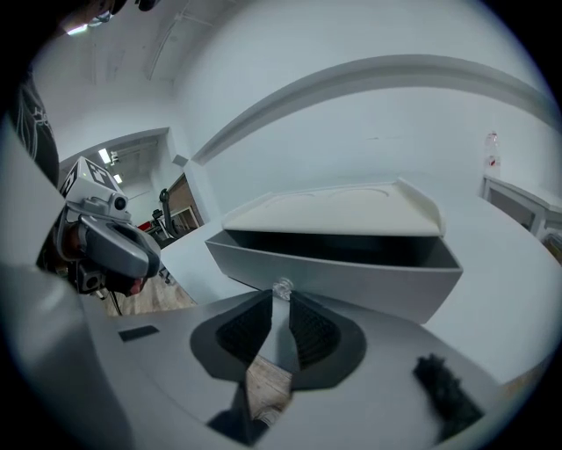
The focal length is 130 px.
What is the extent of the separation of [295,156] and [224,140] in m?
0.974

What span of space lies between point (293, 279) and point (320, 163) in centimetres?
102.2

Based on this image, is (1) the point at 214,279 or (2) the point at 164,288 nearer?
(1) the point at 214,279

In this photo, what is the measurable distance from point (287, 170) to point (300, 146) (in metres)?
0.244

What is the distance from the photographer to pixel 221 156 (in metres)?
1.514

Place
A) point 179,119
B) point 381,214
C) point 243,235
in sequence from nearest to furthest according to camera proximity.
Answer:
point 381,214, point 243,235, point 179,119

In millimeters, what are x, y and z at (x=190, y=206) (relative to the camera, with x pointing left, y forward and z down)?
(2189, 2792, -434)

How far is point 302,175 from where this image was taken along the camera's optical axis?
107.2 centimetres

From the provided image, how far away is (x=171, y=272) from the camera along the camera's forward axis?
0.233 metres

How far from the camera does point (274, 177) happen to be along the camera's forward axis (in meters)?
1.237

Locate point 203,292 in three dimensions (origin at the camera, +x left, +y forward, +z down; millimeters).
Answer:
(115, 167, 99)

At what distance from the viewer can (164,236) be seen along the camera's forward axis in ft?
11.022

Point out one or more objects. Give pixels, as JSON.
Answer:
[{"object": "knob", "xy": [282, 289]}]

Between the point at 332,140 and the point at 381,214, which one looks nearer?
the point at 381,214

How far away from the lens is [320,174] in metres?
0.982

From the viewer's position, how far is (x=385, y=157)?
680mm

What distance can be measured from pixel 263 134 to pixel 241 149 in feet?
1.170

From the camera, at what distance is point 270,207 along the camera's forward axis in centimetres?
19.0
